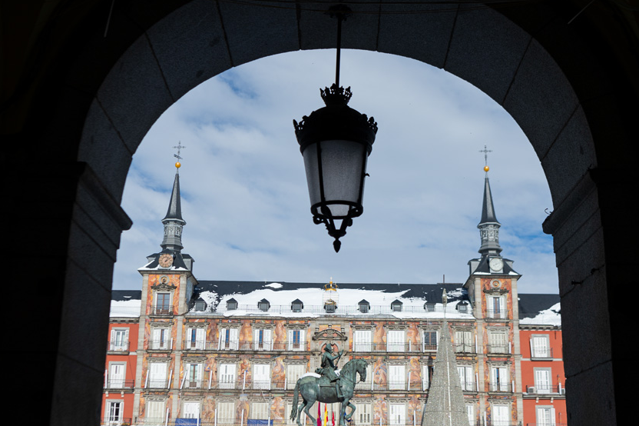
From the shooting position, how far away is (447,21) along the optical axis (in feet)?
15.7

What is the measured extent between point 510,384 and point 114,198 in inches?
2136

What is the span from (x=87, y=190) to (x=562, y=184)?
3015mm

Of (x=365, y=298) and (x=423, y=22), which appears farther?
(x=365, y=298)

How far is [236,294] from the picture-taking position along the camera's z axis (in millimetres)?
60162

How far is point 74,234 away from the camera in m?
4.06

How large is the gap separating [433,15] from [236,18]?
1.28 meters

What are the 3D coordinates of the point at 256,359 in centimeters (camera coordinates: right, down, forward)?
(-476, 1112, 5499)

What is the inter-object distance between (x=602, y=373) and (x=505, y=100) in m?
2.22

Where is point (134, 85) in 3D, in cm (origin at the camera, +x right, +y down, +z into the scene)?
(-117, -80, 467)

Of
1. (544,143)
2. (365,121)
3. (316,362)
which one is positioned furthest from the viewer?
(316,362)

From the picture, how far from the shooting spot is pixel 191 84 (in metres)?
5.24

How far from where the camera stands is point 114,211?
4656mm

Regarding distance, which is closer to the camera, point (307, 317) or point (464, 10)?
point (464, 10)

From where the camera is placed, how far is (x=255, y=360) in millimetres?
54991

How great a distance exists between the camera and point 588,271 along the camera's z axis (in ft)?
13.9

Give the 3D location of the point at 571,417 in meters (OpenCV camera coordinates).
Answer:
(1.56, 1.26, 4.43)

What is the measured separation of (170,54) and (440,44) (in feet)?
6.07

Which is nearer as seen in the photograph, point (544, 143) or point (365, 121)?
point (365, 121)

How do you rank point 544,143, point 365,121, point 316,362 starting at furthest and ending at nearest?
point 316,362
point 544,143
point 365,121

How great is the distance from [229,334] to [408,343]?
1375 cm

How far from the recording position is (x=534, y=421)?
2157 inches

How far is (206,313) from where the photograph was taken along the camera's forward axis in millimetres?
56501
